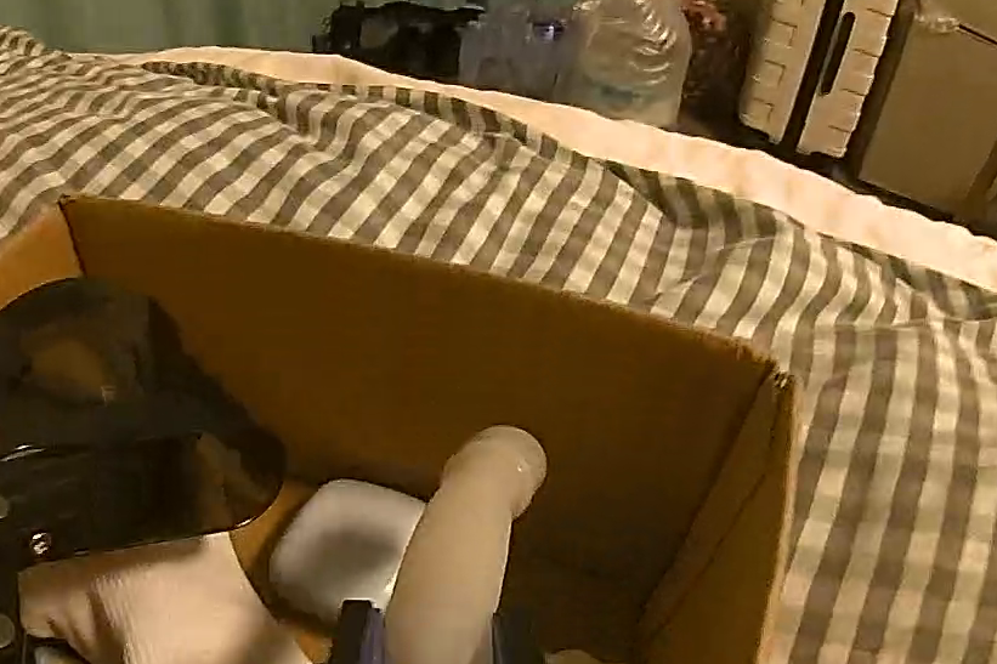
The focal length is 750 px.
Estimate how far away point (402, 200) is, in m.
0.329
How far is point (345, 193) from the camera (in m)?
0.321
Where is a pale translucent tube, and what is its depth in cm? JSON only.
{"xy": [454, 590], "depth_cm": 12.5}
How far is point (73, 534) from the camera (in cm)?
12.3
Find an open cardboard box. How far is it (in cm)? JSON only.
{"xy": [387, 334], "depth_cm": 19.8}
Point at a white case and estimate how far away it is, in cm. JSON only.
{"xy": [345, 548], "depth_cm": 22.9}
